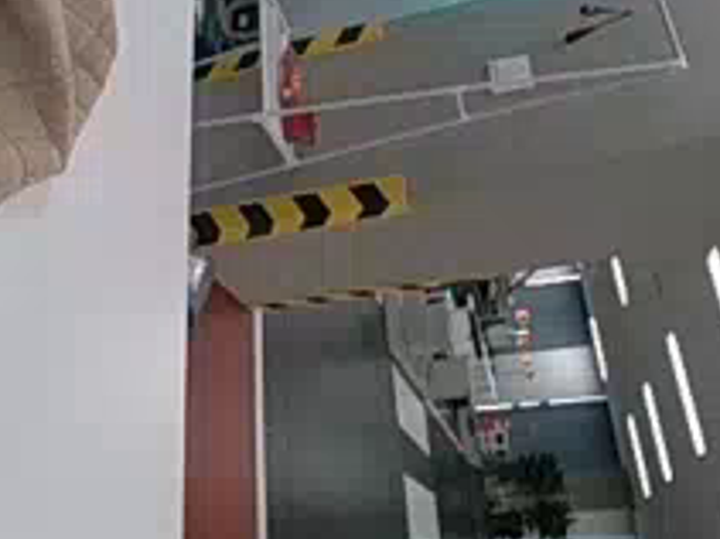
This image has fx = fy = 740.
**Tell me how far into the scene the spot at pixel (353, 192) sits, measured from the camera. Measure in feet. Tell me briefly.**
Maybe 7.8 feet.

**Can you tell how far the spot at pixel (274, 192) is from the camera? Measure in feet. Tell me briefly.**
Close to 8.0 feet.

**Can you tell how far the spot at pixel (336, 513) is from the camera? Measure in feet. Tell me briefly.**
The spot at pixel (336, 513) sits about 13.6 feet away.

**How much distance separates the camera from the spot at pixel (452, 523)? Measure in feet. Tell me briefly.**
30.5 feet, roughly.

